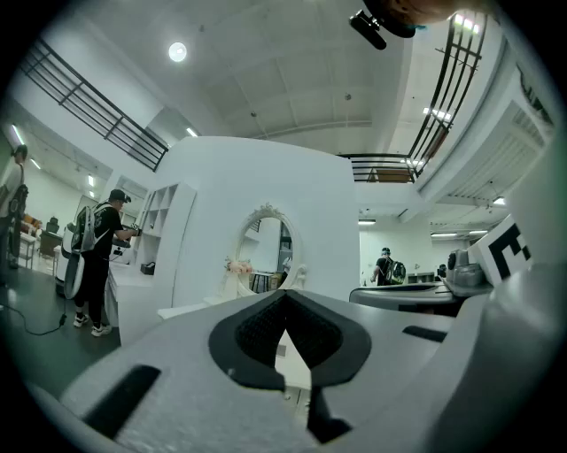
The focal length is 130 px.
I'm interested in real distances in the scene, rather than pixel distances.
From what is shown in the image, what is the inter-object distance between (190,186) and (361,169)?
3.312 m

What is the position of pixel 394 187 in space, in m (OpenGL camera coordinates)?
(2.267, 0.760, -2.176)

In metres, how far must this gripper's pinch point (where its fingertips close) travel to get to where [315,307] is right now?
0.035

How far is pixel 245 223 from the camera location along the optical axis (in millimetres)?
1040

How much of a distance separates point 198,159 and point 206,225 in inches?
53.36

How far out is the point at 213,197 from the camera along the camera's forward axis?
4.565 feet

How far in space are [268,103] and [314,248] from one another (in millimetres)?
5271

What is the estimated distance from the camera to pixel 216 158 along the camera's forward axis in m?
1.672

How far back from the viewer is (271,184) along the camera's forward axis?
3.804ft

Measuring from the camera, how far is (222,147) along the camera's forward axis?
1.739 meters

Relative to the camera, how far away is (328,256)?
0.815 meters

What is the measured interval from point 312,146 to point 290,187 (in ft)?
16.463

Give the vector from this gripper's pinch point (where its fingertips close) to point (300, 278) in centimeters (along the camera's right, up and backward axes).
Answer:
(10.8, -27.7, -67.7)

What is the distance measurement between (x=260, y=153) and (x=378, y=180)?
239.9 cm

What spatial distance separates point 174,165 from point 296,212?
2919 mm

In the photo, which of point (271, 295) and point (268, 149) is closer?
point (271, 295)

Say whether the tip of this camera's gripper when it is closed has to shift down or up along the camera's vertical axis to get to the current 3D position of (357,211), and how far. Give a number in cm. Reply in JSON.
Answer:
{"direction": "up", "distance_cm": 14.2}

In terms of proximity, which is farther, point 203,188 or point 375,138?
point 375,138

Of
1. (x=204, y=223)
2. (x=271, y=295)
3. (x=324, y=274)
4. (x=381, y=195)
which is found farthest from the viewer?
(x=381, y=195)

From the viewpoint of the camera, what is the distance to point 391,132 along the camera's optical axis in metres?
2.856

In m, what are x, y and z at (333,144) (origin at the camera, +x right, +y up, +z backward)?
(2.046, 3.189, -4.660)

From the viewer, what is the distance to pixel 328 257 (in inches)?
31.87

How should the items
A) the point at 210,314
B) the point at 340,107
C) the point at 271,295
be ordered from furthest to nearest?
the point at 340,107 > the point at 271,295 > the point at 210,314

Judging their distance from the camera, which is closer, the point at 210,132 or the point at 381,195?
the point at 381,195

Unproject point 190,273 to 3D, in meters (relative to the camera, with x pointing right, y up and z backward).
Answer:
(-0.918, -0.498, -1.156)

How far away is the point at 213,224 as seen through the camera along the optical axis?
1.257 meters

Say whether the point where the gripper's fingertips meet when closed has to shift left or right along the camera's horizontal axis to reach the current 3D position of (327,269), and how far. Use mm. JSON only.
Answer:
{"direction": "right", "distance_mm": 275}
